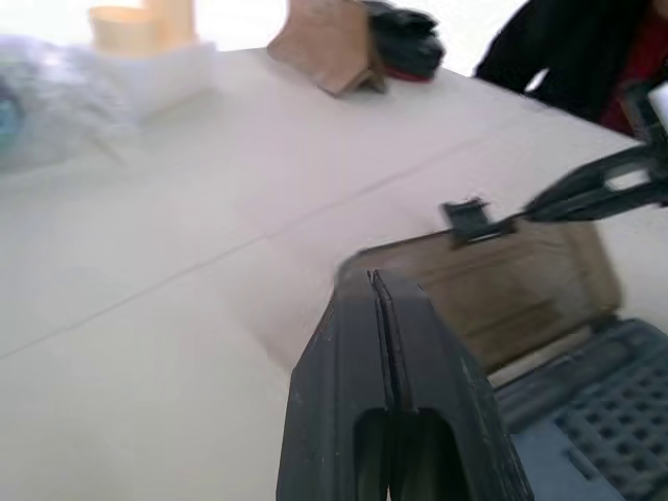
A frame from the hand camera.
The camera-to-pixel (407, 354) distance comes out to 6.5 cm.
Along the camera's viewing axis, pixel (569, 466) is 19.0 cm out.
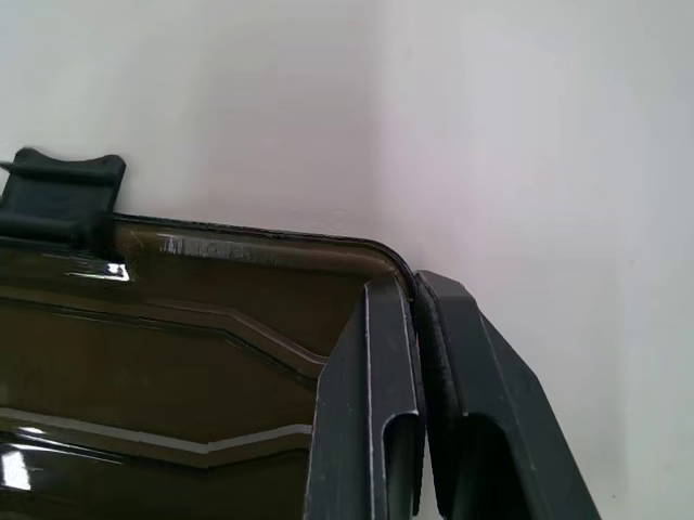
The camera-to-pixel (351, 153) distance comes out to 11.4 cm.
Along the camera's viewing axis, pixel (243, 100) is 11.9 cm out.
